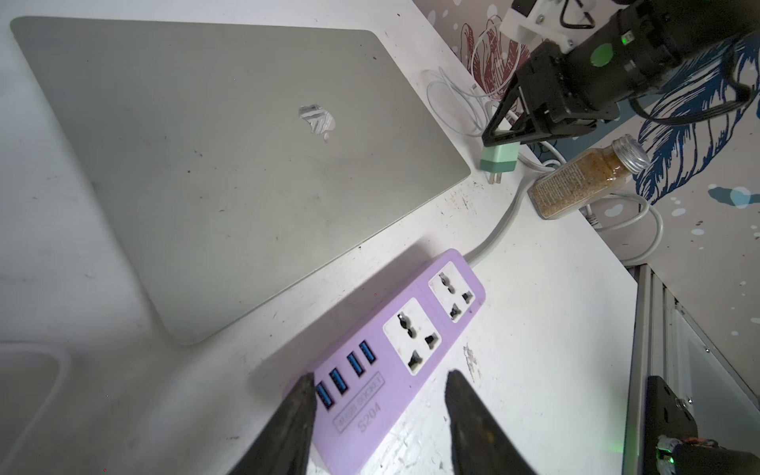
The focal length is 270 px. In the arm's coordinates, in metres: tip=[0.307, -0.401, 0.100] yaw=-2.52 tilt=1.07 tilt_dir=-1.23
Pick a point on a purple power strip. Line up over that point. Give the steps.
Purple power strip: at (411, 341)
Where the gripper would land: (329, 388)
Offset right in the picture: about 0.051 m
Offset up in the picture: about 0.025 m
Picture right, in the arm's axes = (cos(yaw), sin(yaw)) = (cos(-2.52), sin(-2.52)) = (-0.813, -0.582)
Picture up, in the arm's axes = (-sin(yaw), cos(yaw)) = (0.582, -0.813)
Move = offset right * picture right + offset up * picture up = 0.051 * (-0.813, -0.582) + 0.025 * (0.582, -0.813) = (-0.027, -0.050) m
Goal = tip + move = (0.307, -0.401) + (-0.027, -0.050) = (0.280, -0.451) m
Distance to move = sqrt((-0.027)^2 + (-0.050)^2) = 0.057 m
Lined up to begin with (within 0.02 m)? 0.057 >= 0.02, so no
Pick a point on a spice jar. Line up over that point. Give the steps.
Spice jar: at (584, 181)
Where the gripper would land: (329, 388)
Offset right in the picture: about 0.283 m
Offset up in the picture: about 0.206 m
Picture right, in the arm's axes = (cos(yaw), sin(yaw)) = (cos(-2.52), sin(-2.52)) = (-0.813, -0.582)
Picture up, in the arm's axes = (-sin(yaw), cos(yaw)) = (0.582, -0.813)
Move = offset right * picture right + offset up * picture up = 0.283 * (-0.813, -0.582) + 0.206 * (0.582, -0.813) = (-0.110, -0.332) m
Goal = tip + move = (0.307, -0.401) + (-0.110, -0.332) = (0.197, -0.733) m
Distance to move = sqrt((-0.110)^2 + (-0.332)^2) = 0.350 m
Lined up to begin with (within 0.02 m)? 0.350 >= 0.02, so no
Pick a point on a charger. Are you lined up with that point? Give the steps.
Charger: at (498, 158)
Where the gripper would land: (329, 388)
Offset right in the picture: about 0.166 m
Offset up in the picture: about 0.209 m
Picture right, in the arm's axes = (cos(yaw), sin(yaw)) = (cos(-2.52), sin(-2.52)) = (-0.813, -0.582)
Picture up, in the arm's axes = (-sin(yaw), cos(yaw)) = (0.582, -0.813)
Move = offset right * picture right + offset up * picture up = 0.166 * (-0.813, -0.582) + 0.209 * (0.582, -0.813) = (-0.013, -0.267) m
Goal = tip + move = (0.307, -0.401) + (-0.013, -0.267) = (0.294, -0.668) m
Distance to move = sqrt((-0.013)^2 + (-0.267)^2) = 0.267 m
Lined up (within 0.02 m)? 0.267 >= 0.02, so no
